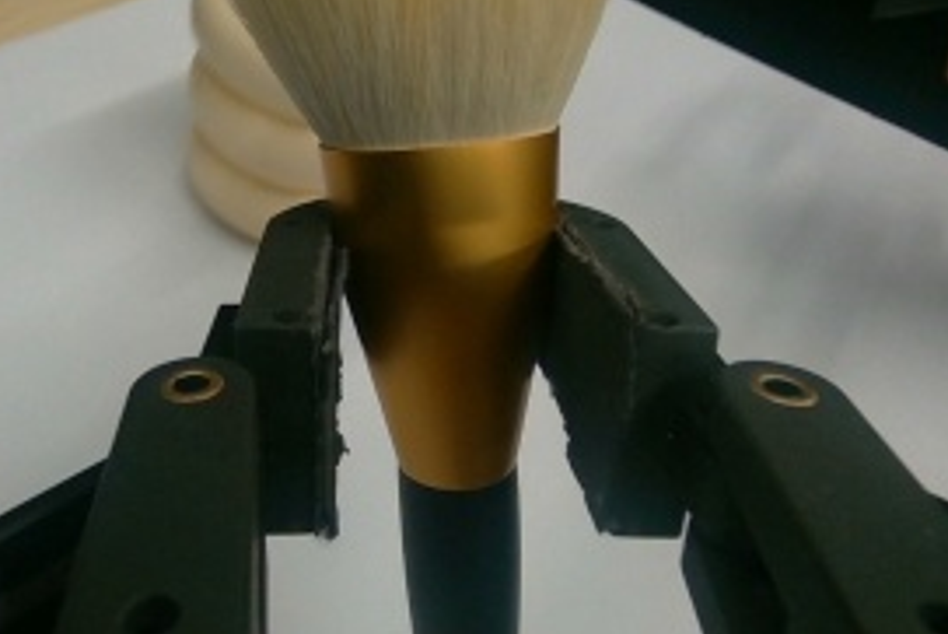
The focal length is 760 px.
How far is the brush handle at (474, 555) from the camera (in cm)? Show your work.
Real size ≈ 1.4 cm
Endpoints: (407, 555), (519, 555)
Apparent size = 519 − 407 = 112 px
Depth = focal length × real size ÷ apparent size = 760 × 1.4 ÷ 112 = 9.5 cm
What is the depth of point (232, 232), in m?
0.32
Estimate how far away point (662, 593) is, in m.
0.24
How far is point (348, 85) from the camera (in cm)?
7.7
